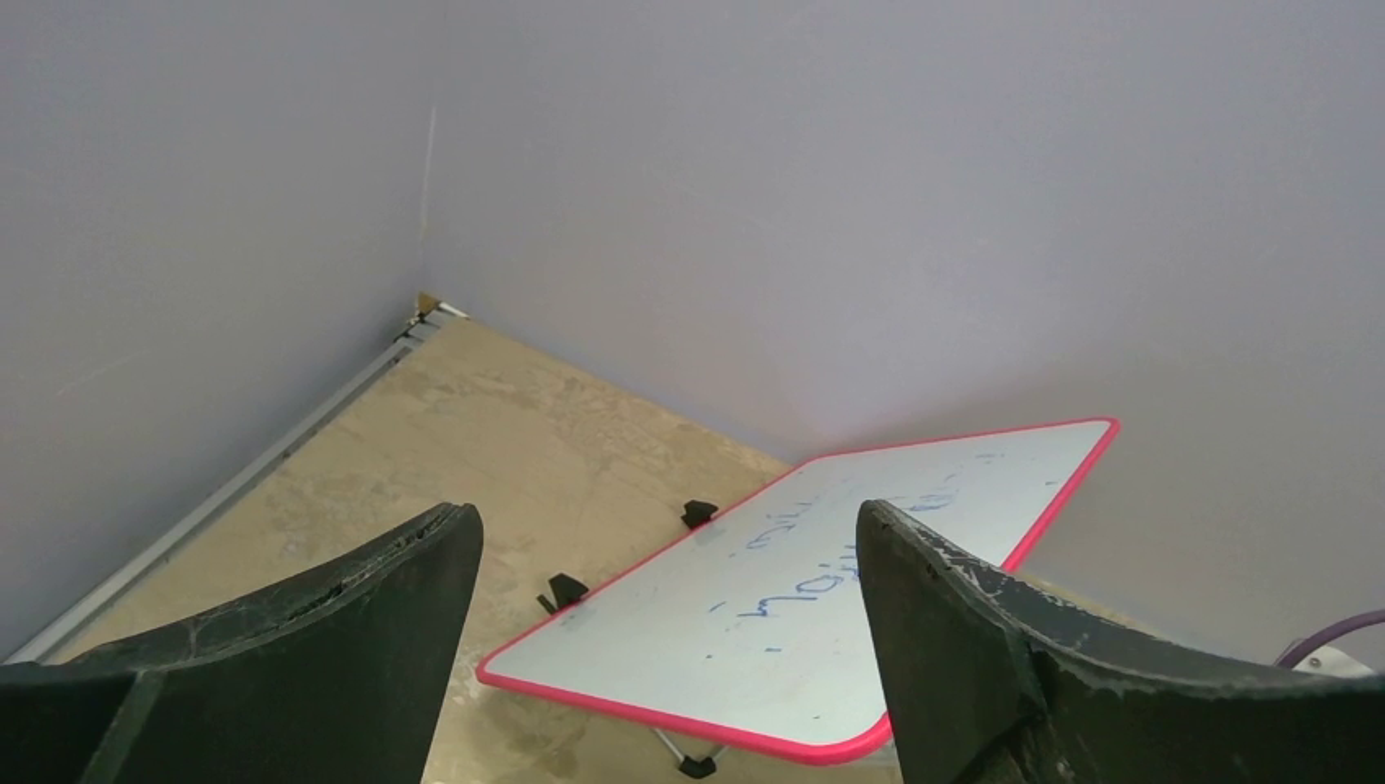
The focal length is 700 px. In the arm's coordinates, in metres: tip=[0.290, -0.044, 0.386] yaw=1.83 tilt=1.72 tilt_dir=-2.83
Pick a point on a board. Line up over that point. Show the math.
Board: at (714, 649)
Where the gripper would land: below the picture
Error right in the picture: about 0.084 m
Error up in the picture: about 0.105 m
Picture right, in the arm's axes = (cos(yaw), sin(yaw)) = (cos(1.83), sin(1.83)) = (-0.256, 0.967)
Picture up, in the arm's axes = (-sin(yaw), cos(yaw)) = (-0.967, -0.256)
Move = error right * picture right + error up * picture up = 0.084 * (-0.256, 0.967) + 0.105 * (-0.967, -0.256) = (-0.123, 0.054) m
New position = tip + move = (0.290, -0.044) + (-0.123, 0.054) = (0.167, 0.010) m
Distance to move = sqrt((-0.123)^2 + 0.054^2) = 0.134 m
Lined up already (within 0.02 m)? 0.134 >= 0.02, so no
